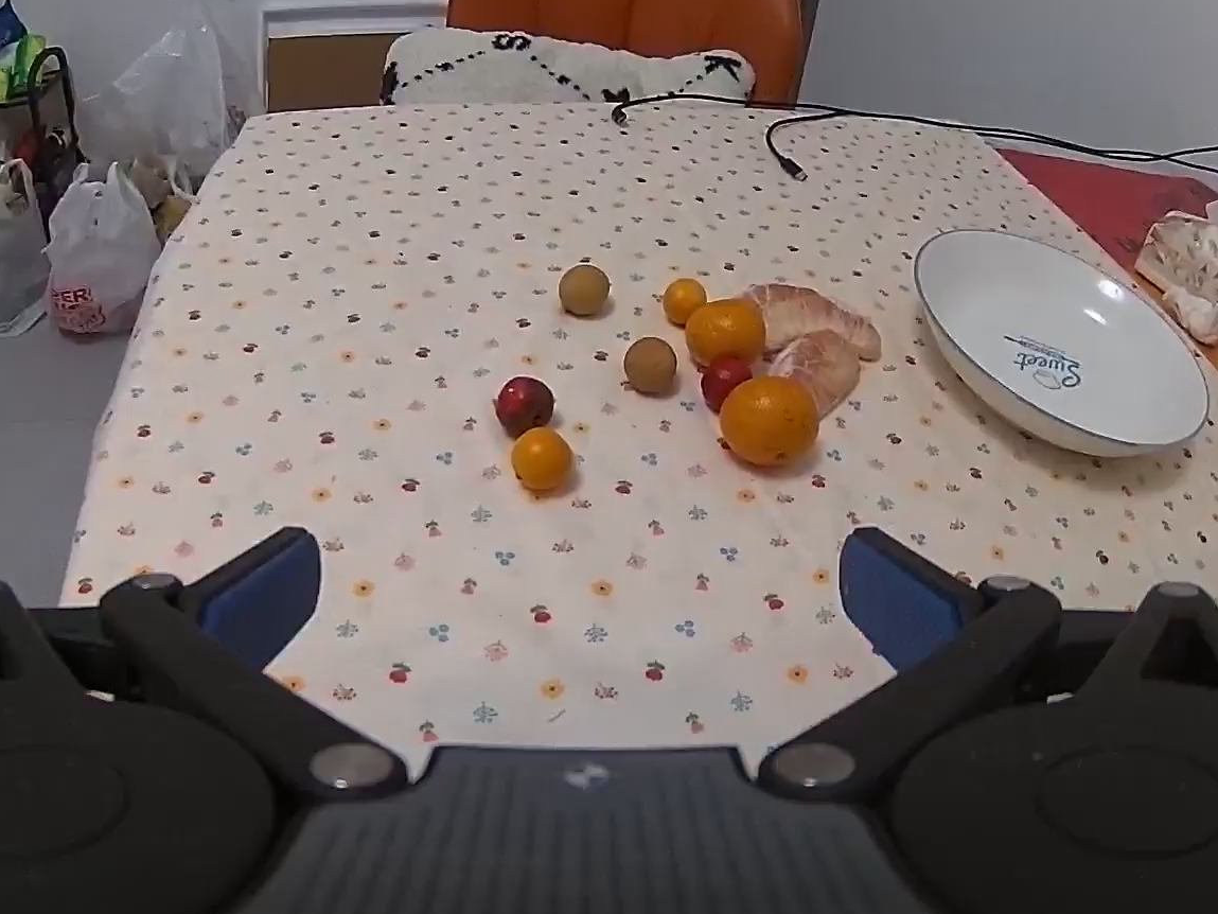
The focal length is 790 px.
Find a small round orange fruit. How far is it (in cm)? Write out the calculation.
Location: (771, 422)
Opposite edges: (720, 422), (817, 422)
Size in the image = 817 − 720 = 97 px
True size ≈ 4.3 cm
Distance from the camera = focal length × true size / size in the image = 790 × 4.3 / 97 = 35.0 cm
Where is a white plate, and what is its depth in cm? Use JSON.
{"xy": [1065, 350], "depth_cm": 44.0}
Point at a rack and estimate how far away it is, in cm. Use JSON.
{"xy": [40, 82], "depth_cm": 139.0}
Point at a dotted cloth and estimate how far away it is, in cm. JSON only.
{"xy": [358, 278], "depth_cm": 42.9}
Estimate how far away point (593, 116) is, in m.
0.652
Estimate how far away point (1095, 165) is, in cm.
76.3
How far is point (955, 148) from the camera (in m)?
0.711
